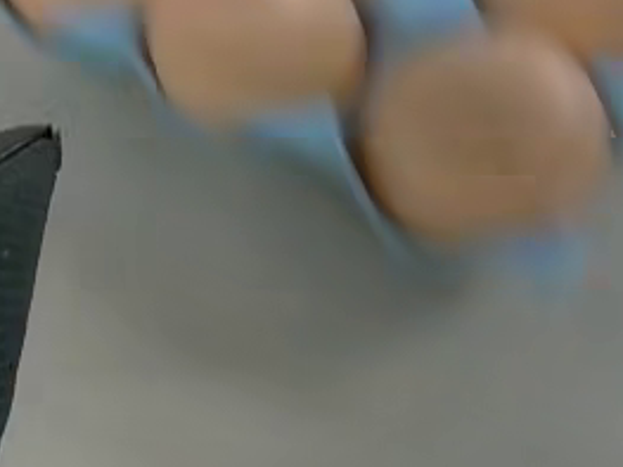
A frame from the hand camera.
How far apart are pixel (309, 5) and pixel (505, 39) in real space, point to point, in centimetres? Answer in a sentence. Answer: Taking depth into account, pixel (309, 5) and pixel (505, 39) are 3.7 cm apart.
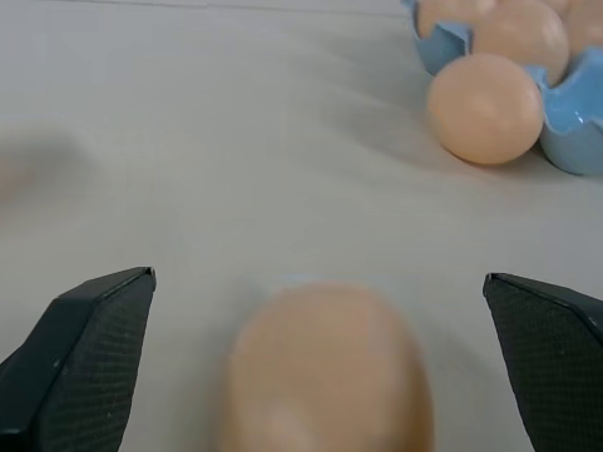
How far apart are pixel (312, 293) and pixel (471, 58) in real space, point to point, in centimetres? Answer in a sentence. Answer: Taking depth into account, pixel (312, 293) and pixel (471, 58) are 13.7 cm apart.
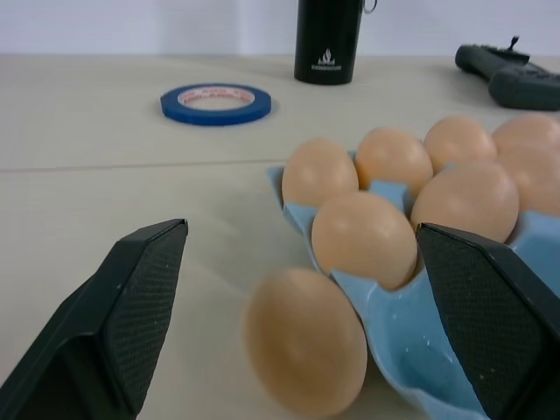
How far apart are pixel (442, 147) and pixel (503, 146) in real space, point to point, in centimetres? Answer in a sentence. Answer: Taking depth into account, pixel (442, 147) and pixel (503, 146) are 4.4 cm apart.
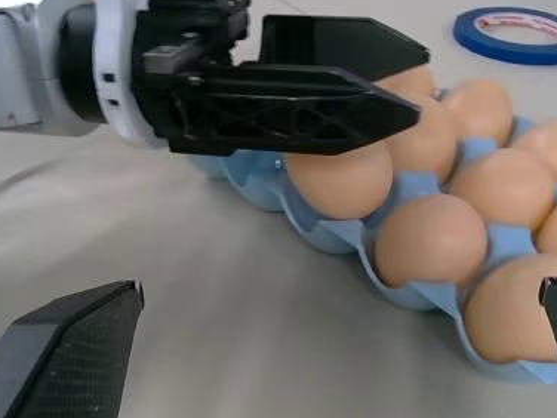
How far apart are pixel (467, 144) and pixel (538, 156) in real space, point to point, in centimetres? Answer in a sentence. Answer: Taking depth into account, pixel (467, 144) and pixel (538, 156) are 3.3 cm apart.
